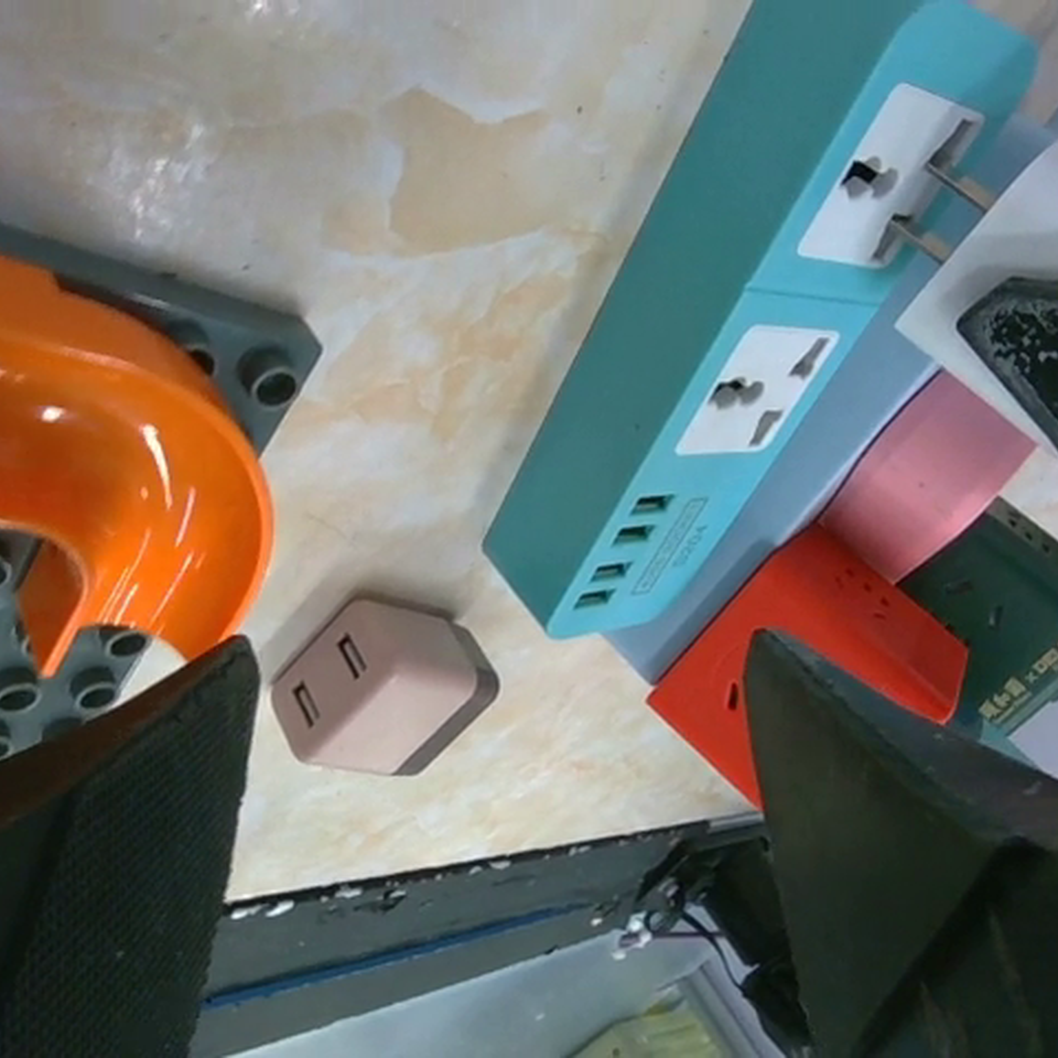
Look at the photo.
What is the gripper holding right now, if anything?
nothing

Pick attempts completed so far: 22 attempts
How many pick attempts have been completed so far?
So far, 22 pick attempts have been completed.

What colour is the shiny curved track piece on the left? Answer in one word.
Orange

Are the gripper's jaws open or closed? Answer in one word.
Open

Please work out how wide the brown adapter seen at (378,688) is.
Maybe 2.1 inches.

